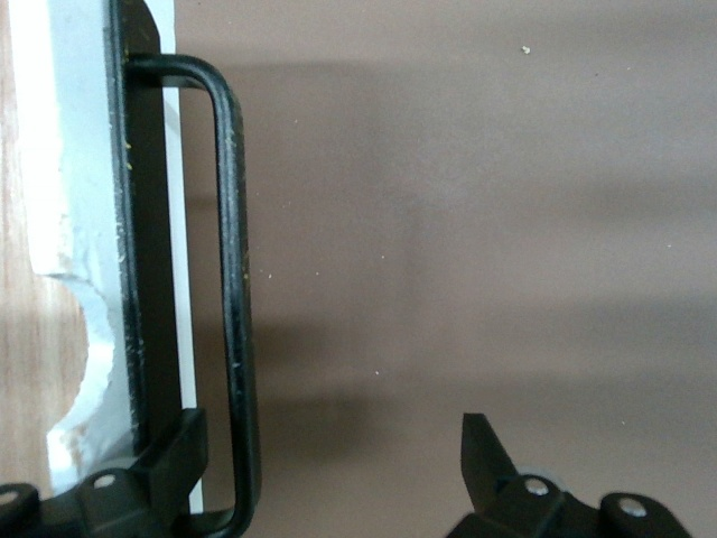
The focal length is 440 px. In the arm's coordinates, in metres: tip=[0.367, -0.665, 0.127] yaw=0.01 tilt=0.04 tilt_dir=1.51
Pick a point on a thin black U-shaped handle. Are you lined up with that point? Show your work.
Thin black U-shaped handle: pixel (155, 70)
Going straight down, the gripper lands at: (346, 355)
Offset right in the image ≈ -0.055 m
Offset up in the image ≈ 0.130 m
Image right, in the arm's axes = (cos(yaw), sin(yaw)) = (cos(0.01), sin(0.01)) = (1.000, 0.010)
Image up, in the arm's axes = (-sin(yaw), cos(yaw)) = (-0.010, 1.000)
Move = offset right × image right + offset up × image up = -0.055 × (1.000, 0.010) + 0.130 × (-0.010, 1.000) = (-0.056, 0.129) m
Goal = tip + move = (0.367, -0.665) + (-0.056, 0.129) = (0.311, -0.536) m
Length of the move = √((-0.056)² + 0.129²) = 0.141 m
Lined up (within 0.02 m)? 0.141 ≥ 0.02, so no
